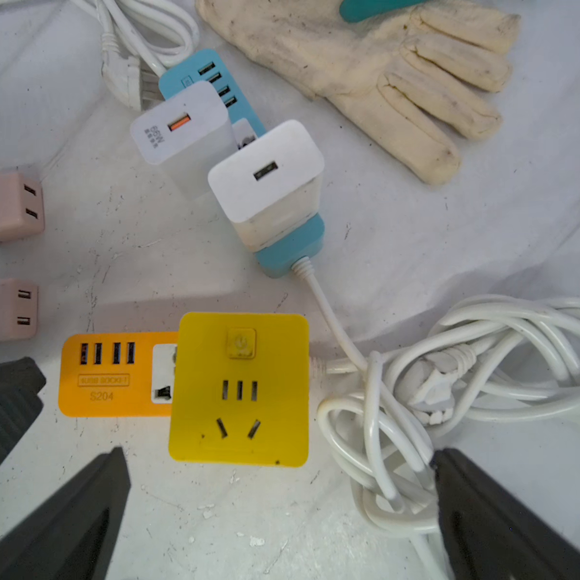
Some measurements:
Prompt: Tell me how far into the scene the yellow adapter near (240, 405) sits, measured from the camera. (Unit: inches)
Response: 5.5

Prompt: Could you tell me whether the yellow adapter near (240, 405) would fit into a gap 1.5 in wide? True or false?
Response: false

